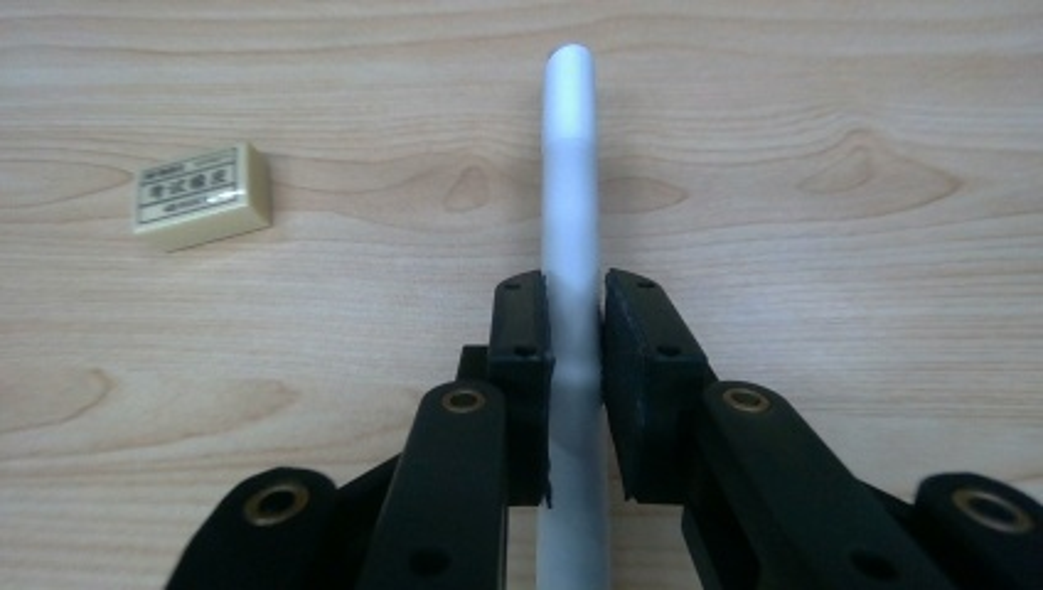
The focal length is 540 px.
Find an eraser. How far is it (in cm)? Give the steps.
Pixel: (200, 192)
Endpoints: (191, 159), (210, 243)
Apparent size = sqrt((210 - 191)^2 + (243 - 159)^2) = 86 px
Real size: about 2.3 cm
Depth = focal length * real size / apparent size = 540 * 2.3 / 86 = 14.4 cm
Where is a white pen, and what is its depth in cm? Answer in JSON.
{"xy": [569, 185], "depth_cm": 10.6}
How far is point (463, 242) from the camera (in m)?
0.14
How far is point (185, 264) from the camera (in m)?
0.15
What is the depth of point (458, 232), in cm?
14.3
